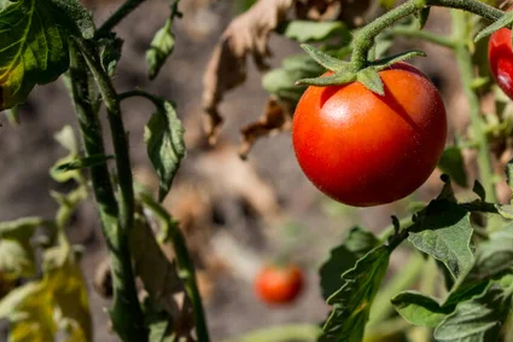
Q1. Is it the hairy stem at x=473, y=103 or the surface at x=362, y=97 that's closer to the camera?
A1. Closer: the surface at x=362, y=97

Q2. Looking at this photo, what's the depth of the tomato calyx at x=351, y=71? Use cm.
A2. The camera is 31.6 centimetres from the tomato calyx at x=351, y=71.

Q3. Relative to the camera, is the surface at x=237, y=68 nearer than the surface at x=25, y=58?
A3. no

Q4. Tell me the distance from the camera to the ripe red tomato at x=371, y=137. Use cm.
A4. I'd estimate 30.5 centimetres.

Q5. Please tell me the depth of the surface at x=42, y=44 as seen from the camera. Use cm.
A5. It's roughly 30.1 centimetres from the lens.

